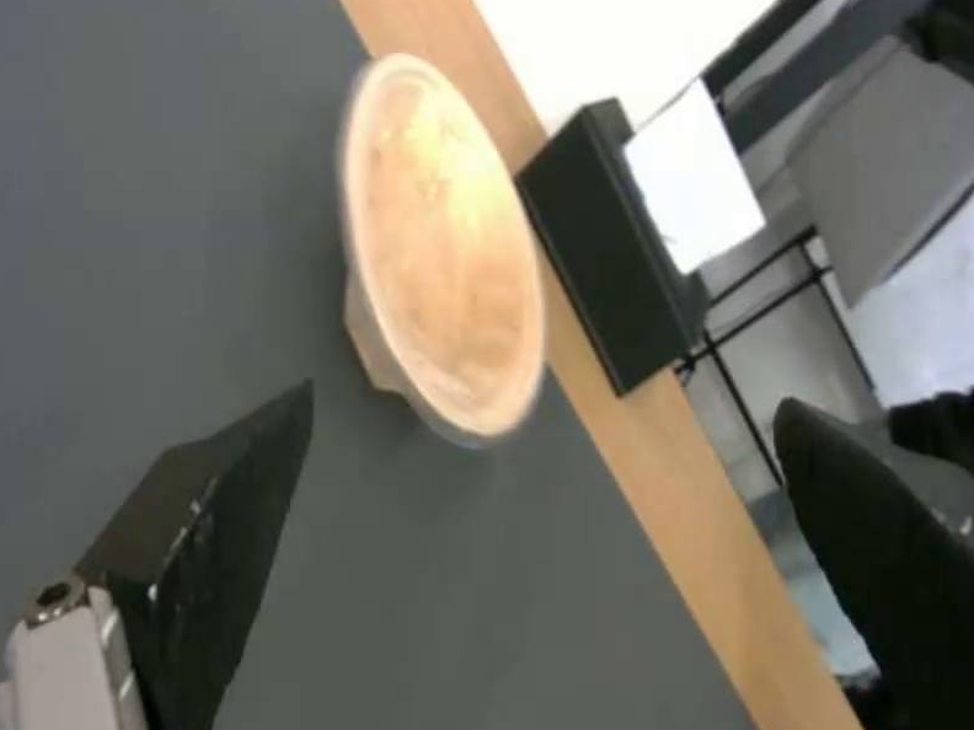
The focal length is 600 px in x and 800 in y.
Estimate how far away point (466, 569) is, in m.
0.368
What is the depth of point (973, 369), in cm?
225.2
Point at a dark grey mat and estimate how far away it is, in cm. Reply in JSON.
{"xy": [91, 221], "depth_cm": 26.2}
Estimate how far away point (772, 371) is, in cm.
293.2
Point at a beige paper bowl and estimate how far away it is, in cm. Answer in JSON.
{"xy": [448, 251], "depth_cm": 40.2}
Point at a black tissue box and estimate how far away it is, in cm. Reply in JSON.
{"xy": [608, 251], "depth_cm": 56.4}
